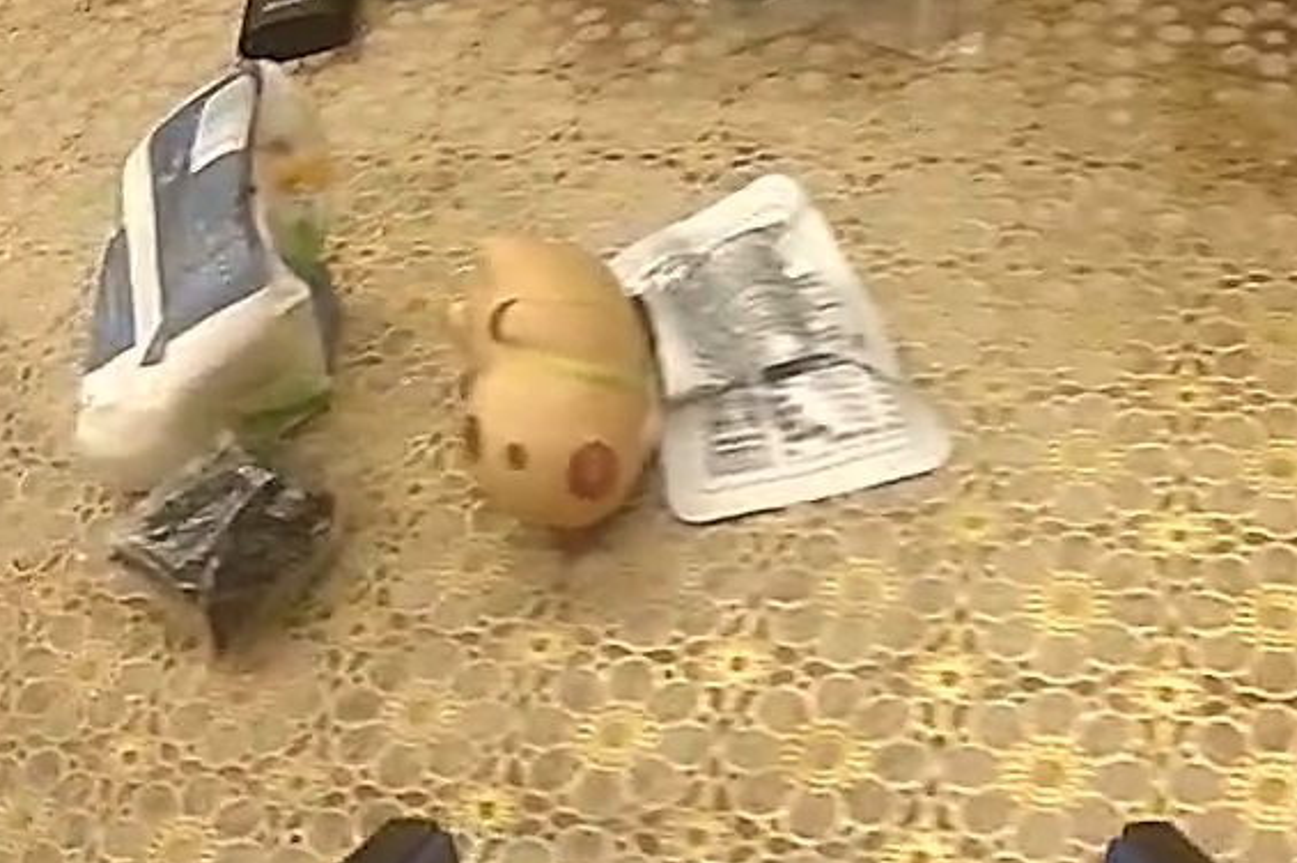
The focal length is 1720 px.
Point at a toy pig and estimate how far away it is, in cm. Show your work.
Pixel: (558, 407)
Edge pixels: (550, 238), (568, 543)
Apparent size = sqrt((568 - 550)^2 + (543 - 238)^2) = 306 px
Physical size: about 7.7 cm
Distance from the camera = focal length * physical size / apparent size = 1720 * 7.7 / 306 = 43.3 cm
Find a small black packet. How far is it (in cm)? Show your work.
Pixel: (233, 538)
Edge pixels: (172, 601), (285, 470)
Apparent size = sqrt((285 - 172)^2 + (601 - 470)^2) = 173 px
Physical size: about 4.3 cm
Distance from the camera = focal length * physical size / apparent size = 1720 * 4.3 / 173 = 42.8 cm
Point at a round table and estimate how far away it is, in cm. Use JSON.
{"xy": [1128, 705], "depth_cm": 37.2}
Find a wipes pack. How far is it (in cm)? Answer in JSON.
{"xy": [210, 281], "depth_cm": 42.3}
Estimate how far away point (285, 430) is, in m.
0.460
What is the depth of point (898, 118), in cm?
52.1
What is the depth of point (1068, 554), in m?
0.402
